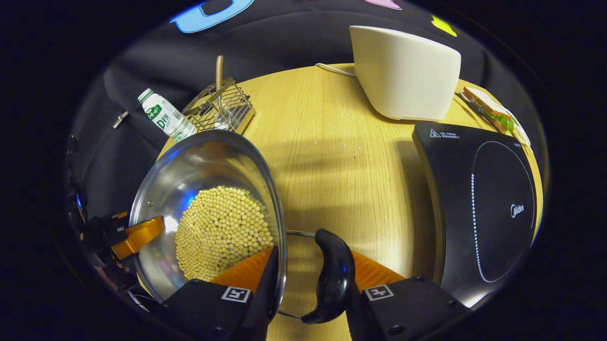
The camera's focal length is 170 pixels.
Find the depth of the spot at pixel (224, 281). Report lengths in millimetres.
Maybe 70 millimetres.
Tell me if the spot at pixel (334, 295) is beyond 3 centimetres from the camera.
Yes
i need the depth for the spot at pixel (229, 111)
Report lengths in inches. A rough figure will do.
Its depth is about 11 inches.
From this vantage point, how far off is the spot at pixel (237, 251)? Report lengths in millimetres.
Depth: 155 millimetres.
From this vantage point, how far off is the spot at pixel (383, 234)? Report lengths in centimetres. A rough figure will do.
Maybe 14 centimetres.
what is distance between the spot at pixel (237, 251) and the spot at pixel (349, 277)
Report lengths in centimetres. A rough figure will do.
Roughly 13 centimetres.
